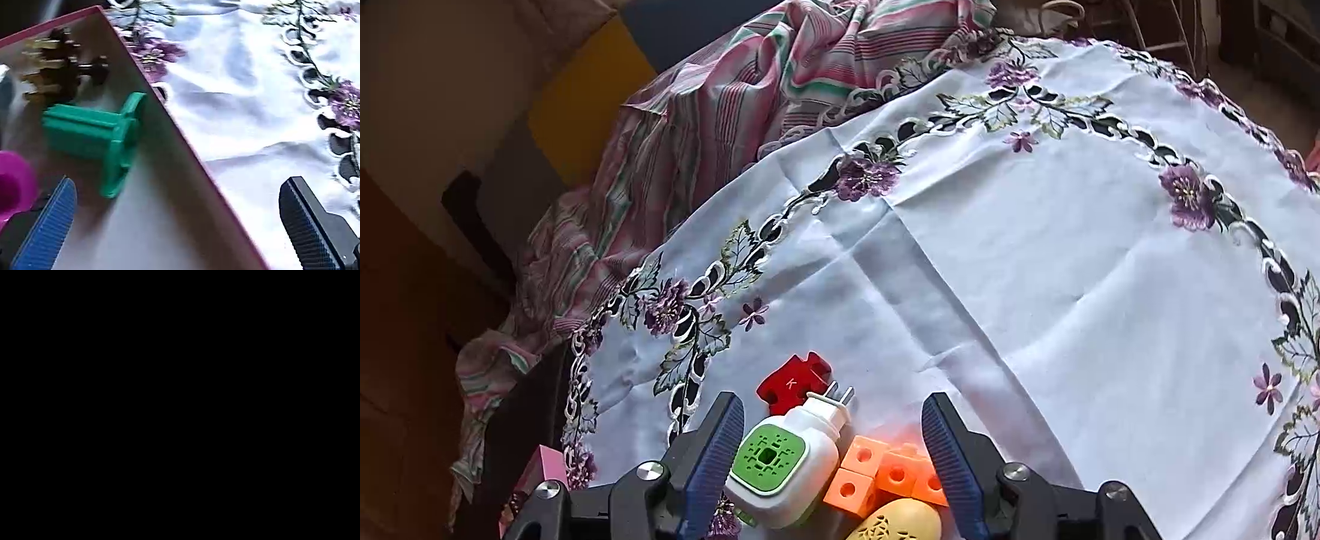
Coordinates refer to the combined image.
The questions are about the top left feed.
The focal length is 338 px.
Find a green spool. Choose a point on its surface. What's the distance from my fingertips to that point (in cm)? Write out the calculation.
Where the fingertips would meet: pixel (175, 175), depth ≈ 13.1 cm
Green spool: pixel (97, 133), depth ≈ 20.0 cm
Ahead = object depth - fingertip depth = 20.0 - 13.1 = 6.9 cm
Right of the fingertips ≈ -4.8 cm
Down from the fingertips ≈ -0.7 cm
Total distance = √(ahead² + right² + down²) = √(6.9² + (-4.8)² + (-0.7)²) = 8.4 cm
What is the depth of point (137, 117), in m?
0.225
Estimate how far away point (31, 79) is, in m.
0.244
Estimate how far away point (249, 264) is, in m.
0.167
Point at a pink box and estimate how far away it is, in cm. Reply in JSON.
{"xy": [218, 202], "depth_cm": 18.3}
